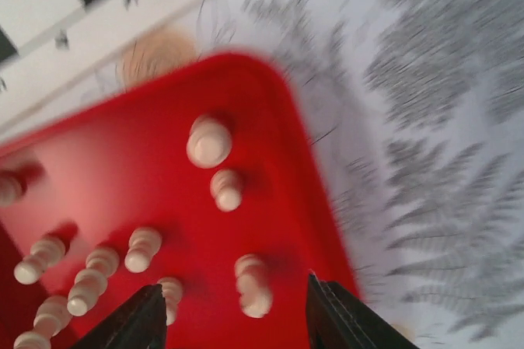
Considering the checkered board seen at column 0, row 47 and the red tray seen at column 114, row 179, the one nearest the gripper tips turns out to be the red tray.
